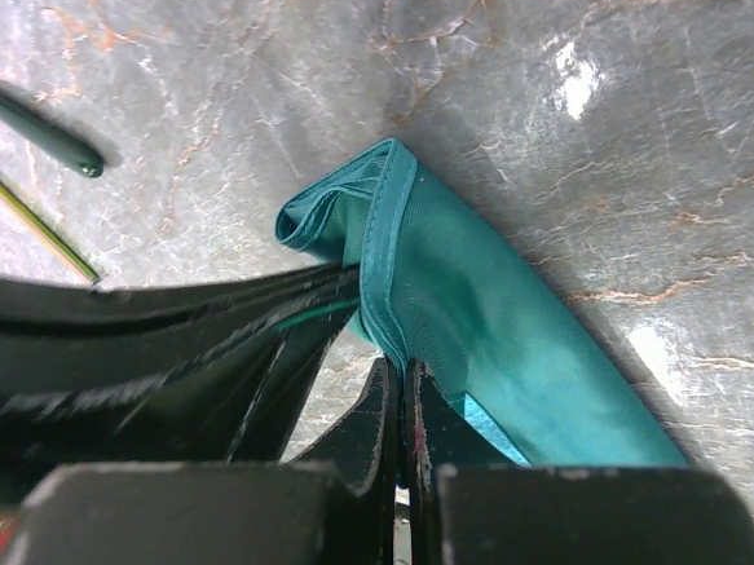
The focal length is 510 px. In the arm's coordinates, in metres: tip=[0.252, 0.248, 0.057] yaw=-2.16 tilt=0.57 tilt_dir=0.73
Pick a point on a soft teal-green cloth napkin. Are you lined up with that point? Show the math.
Soft teal-green cloth napkin: pixel (453, 301)
Spot straight below the gripper: (432, 333)
Error right in the image ≈ 0.002 m
Error up in the image ≈ 0.008 m
Image right, in the arm's axes = (cos(yaw), sin(yaw)) = (cos(-2.16), sin(-2.16)) = (-0.556, -0.831)
Image up, in the arm's axes = (-sin(yaw), cos(yaw)) = (0.831, -0.556)
Move = error right × image right + error up × image up = 0.002 × (-0.556, -0.831) + 0.008 × (0.831, -0.556) = (0.006, -0.006) m
Goal = tip + move = (0.252, 0.248) + (0.006, -0.006) = (0.258, 0.242) m
Distance to move = √(0.006² + (-0.006)²) = 0.008 m
Lined up (within 0.02 m)? 0.008 < 0.02, so yes
